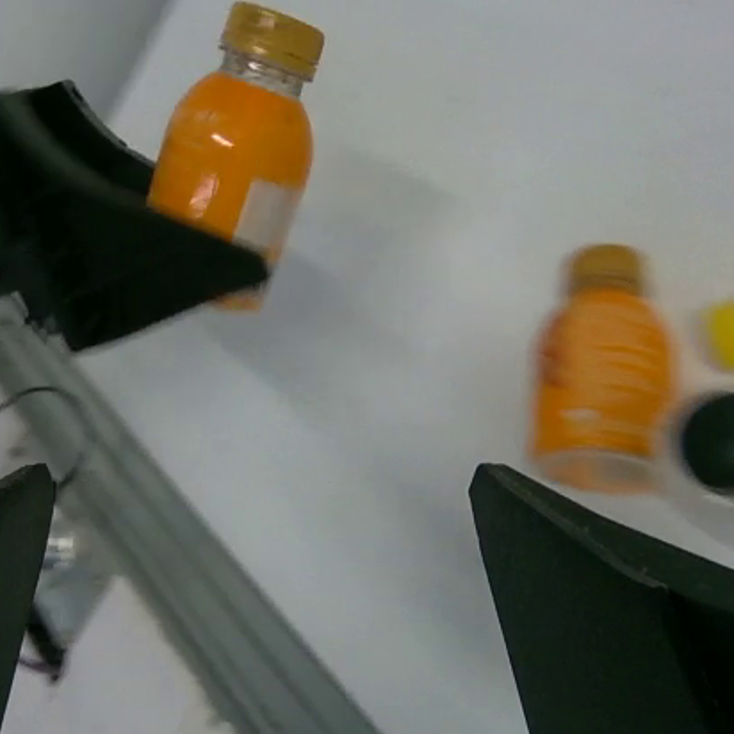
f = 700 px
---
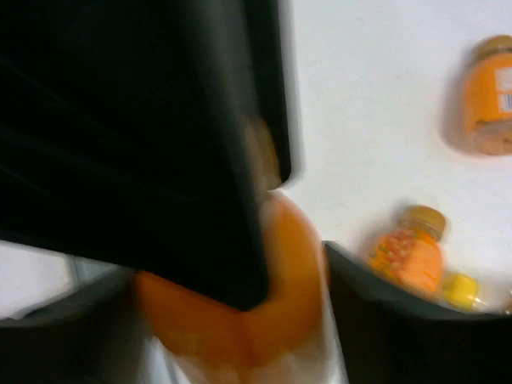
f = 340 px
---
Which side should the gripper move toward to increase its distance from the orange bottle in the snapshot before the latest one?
right

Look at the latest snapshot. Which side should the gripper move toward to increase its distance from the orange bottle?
left

